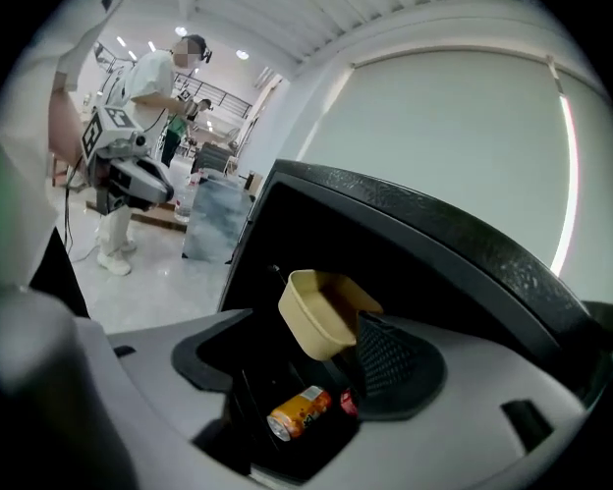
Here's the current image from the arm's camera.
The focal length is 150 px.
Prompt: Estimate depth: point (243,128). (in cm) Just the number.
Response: 448.0

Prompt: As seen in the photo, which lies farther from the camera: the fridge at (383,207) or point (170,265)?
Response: point (170,265)

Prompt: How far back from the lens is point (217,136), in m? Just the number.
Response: 4.400

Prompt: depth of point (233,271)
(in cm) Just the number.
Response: 25.6

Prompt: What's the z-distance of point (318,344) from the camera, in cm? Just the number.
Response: 12.9

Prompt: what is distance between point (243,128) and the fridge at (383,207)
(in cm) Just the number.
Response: 670.5

